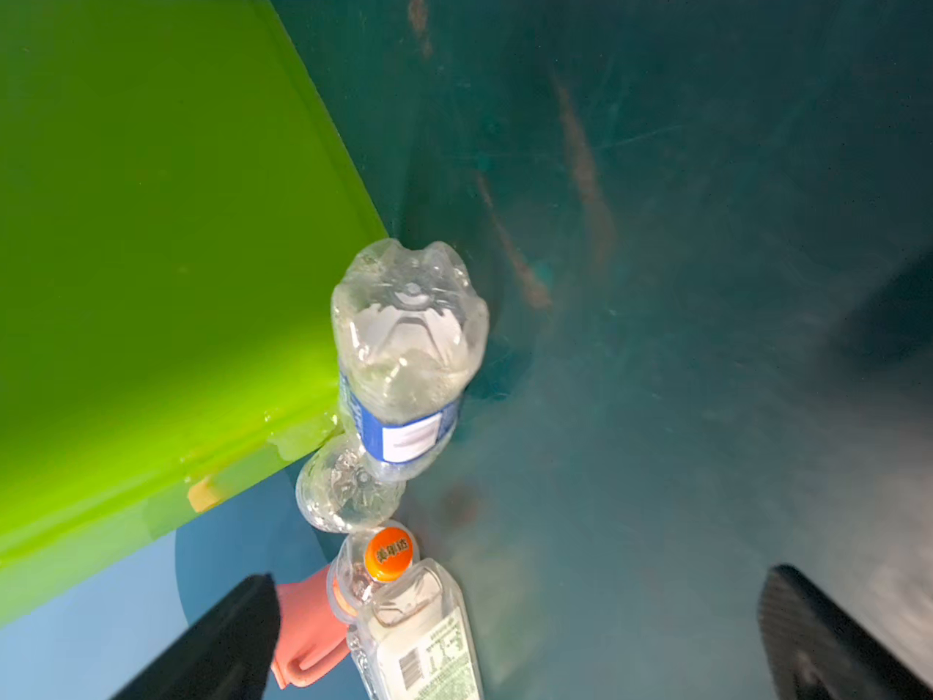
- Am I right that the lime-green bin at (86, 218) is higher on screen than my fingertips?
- yes
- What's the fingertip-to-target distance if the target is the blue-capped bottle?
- ~10.2 cm
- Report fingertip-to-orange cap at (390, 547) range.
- ~27.3 cm
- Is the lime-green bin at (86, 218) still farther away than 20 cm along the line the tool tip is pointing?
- no
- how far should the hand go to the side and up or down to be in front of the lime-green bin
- left 16.4 cm and up 3.1 cm
